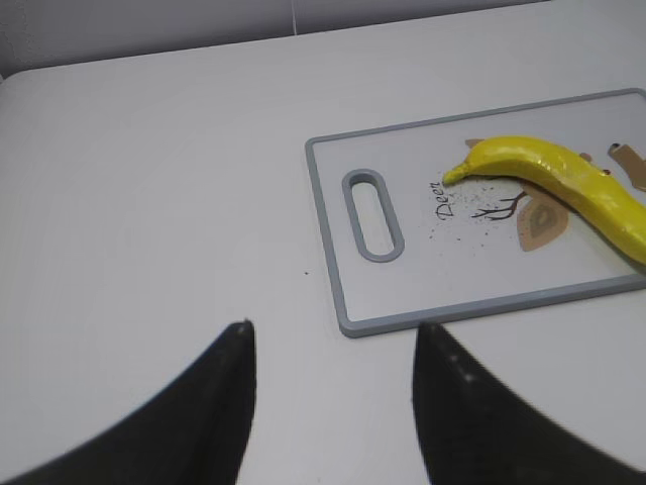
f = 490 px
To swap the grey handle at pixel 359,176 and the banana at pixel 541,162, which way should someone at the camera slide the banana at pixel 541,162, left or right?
left
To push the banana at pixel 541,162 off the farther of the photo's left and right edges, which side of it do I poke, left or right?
right
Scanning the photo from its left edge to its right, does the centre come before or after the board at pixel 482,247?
before
